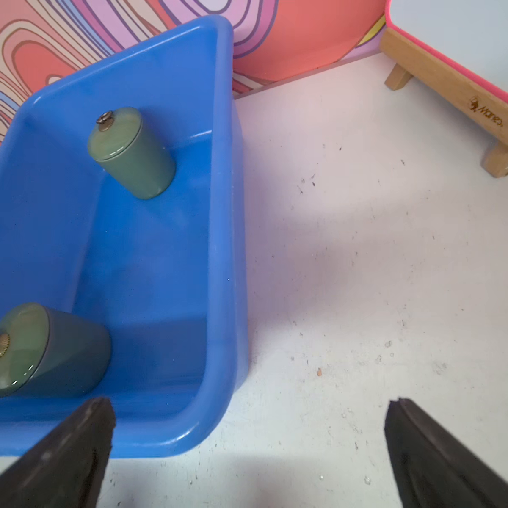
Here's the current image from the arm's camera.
To line up with the gripper, the grey-green canister at 125,147 must be moved to the right in this image.
Increasing the gripper's distance from the blue basket at 125,261 requires a lateral move to the right.
Looking at the image, the blue basket at 125,261 is positioned relative to the grey-green canister at 125,147 in this vertical direction: down.
